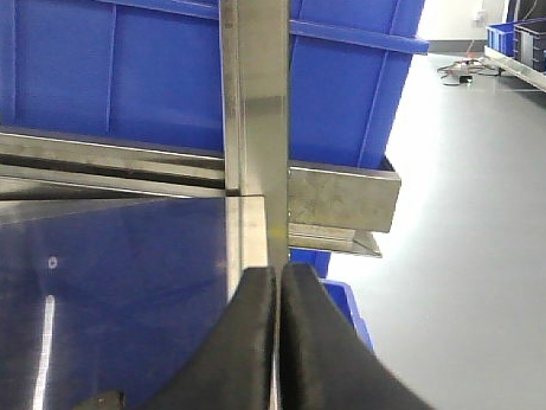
[request] If I'm looking through this camera, how far away is pixel [480, 307]? Tell me briefly.
[reply] Roughly 194.3 centimetres.
[request] Distance of pixel [89, 308] from the lens? Answer in a sentence.
[reply] It's roughly 42.6 centimetres from the lens.
[request] Estimate the camera's range to pixel [389, 267]. Tell me briefly.
[reply] Depth: 215.3 centimetres.
[request] What depth would a depth sensor at the camera report for pixel [449, 357]? Answer in a sentence.
[reply] It's roughly 172.9 centimetres from the lens.
